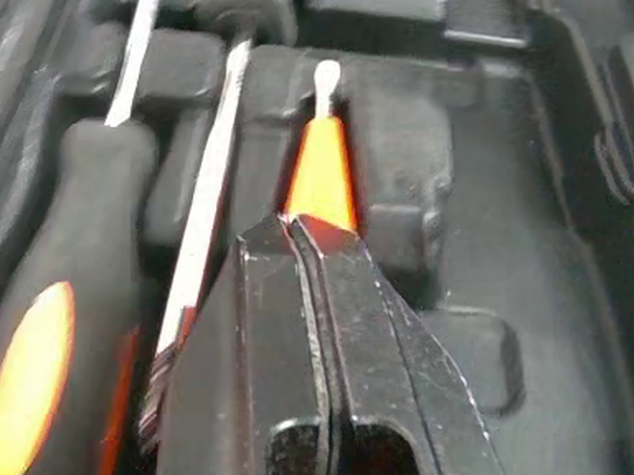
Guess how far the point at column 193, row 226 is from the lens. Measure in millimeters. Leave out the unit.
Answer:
117
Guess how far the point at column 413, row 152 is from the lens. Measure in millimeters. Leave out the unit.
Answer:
129
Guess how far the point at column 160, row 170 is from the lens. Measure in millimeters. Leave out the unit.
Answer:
126
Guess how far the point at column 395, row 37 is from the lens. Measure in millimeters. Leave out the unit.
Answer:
165
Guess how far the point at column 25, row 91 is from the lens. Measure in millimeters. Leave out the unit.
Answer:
124
